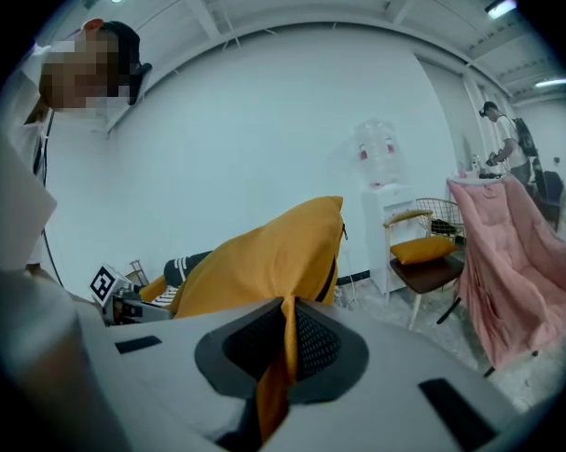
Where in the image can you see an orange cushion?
[423,251]

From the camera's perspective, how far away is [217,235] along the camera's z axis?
1229mm

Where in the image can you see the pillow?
[261, 256]

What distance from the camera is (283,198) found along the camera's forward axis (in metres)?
1.107

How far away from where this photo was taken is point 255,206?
114.1 cm

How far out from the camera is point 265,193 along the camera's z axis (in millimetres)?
1111

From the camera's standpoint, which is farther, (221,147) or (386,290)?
(221,147)

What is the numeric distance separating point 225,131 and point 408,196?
1.501 meters

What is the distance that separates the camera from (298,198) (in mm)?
1095

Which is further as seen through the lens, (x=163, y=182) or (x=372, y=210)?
(x=163, y=182)

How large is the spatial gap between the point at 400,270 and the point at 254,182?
3.867 feet

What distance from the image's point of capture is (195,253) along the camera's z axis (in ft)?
4.260

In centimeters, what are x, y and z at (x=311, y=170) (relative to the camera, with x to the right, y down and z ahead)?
(22.4, -43.8, 103.7)

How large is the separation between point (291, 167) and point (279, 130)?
0.326 metres

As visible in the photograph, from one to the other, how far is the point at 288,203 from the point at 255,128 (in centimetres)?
68.9

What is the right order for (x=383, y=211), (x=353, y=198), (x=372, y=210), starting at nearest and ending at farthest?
(x=383, y=211)
(x=372, y=210)
(x=353, y=198)

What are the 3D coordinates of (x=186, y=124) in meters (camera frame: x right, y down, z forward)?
(-0.951, -0.984, 1.037)

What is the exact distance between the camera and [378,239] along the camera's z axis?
89.4 centimetres

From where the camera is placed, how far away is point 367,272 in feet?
3.812
